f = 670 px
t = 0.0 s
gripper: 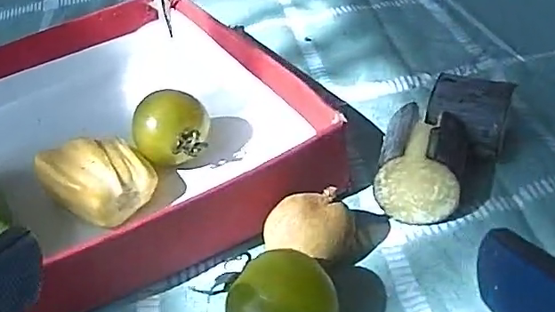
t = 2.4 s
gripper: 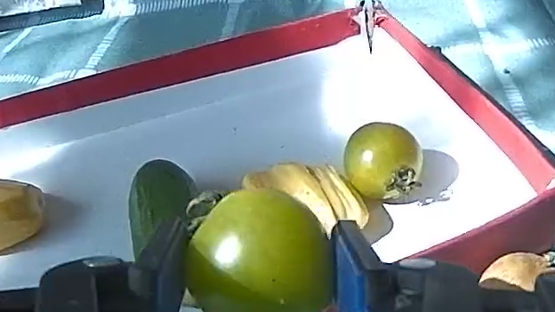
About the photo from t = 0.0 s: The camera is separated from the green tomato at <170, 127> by 28.2 centimeters.
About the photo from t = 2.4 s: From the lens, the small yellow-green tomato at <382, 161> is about 27.5 centimeters away.
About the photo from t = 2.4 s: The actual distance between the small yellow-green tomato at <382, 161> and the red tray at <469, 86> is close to 6.2 centimeters.
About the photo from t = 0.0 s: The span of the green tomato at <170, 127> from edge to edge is 3.4 centimeters.
